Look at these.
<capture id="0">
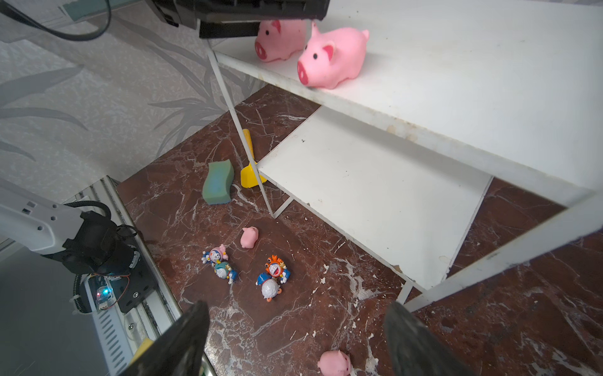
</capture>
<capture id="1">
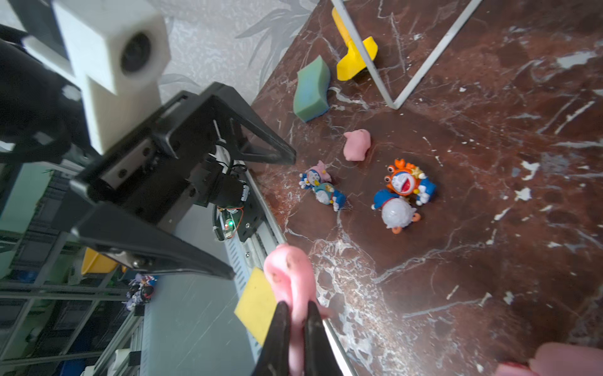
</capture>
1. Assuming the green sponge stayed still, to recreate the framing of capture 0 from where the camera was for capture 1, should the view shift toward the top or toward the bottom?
toward the top
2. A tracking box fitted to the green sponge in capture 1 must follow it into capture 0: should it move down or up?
down
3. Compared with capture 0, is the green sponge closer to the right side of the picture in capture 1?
yes
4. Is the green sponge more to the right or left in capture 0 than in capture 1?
left
